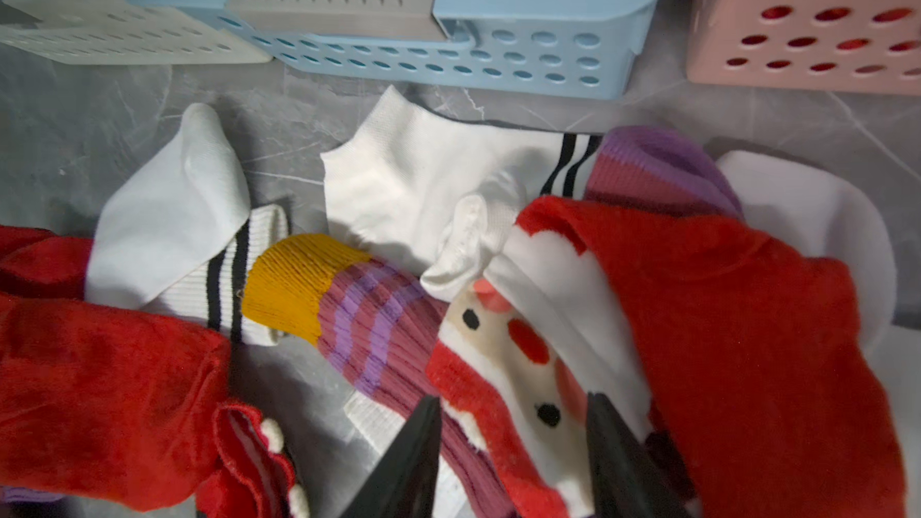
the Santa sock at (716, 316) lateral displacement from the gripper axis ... 6.3 cm right
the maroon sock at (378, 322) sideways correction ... 5.5 cm left
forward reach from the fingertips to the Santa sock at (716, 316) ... 1.9 cm
